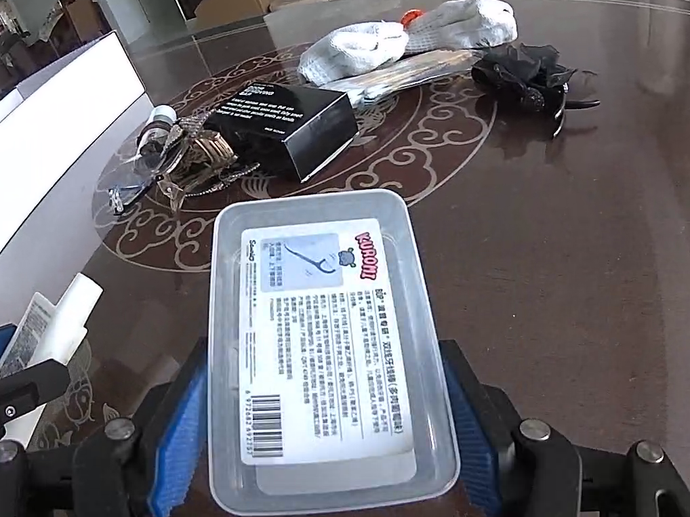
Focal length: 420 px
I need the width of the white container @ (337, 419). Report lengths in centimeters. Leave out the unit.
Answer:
5.8
